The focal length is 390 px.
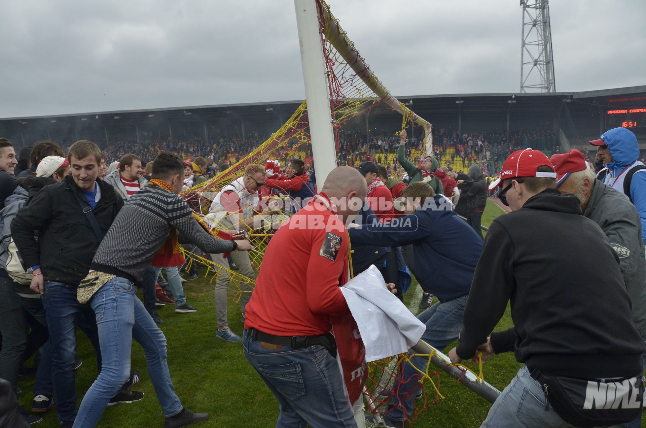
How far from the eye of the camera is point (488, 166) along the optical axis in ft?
96.4

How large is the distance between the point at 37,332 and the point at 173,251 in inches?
59.1

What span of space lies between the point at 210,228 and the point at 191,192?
1365 mm

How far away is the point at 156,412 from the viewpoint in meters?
3.29

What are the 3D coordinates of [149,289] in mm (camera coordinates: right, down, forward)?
(-2108, 918, 4758)

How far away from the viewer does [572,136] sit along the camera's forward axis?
101 feet

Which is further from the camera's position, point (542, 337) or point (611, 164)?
point (611, 164)

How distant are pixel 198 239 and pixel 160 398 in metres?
1.31

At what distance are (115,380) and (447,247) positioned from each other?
2.43 meters

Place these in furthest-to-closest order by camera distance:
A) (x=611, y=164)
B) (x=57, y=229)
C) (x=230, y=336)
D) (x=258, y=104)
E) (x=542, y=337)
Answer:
(x=258, y=104), (x=230, y=336), (x=611, y=164), (x=57, y=229), (x=542, y=337)

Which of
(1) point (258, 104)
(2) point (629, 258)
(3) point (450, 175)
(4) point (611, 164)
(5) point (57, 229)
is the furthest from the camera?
(1) point (258, 104)

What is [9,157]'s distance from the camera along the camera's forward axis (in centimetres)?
343

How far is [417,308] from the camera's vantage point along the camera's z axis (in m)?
5.54

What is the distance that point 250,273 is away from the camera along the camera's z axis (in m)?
4.77

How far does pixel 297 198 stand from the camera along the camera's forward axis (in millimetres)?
5449

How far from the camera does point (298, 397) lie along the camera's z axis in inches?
74.5

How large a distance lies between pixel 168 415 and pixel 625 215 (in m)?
3.39

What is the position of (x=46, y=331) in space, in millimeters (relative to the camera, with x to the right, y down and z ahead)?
(-2329, 989, 3305)

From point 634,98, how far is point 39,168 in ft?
116

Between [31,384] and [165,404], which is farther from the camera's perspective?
[31,384]

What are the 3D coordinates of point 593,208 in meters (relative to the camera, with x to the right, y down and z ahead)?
(1.64, -0.03, 2.38)

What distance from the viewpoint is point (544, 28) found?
3716cm

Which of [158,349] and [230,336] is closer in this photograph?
[158,349]
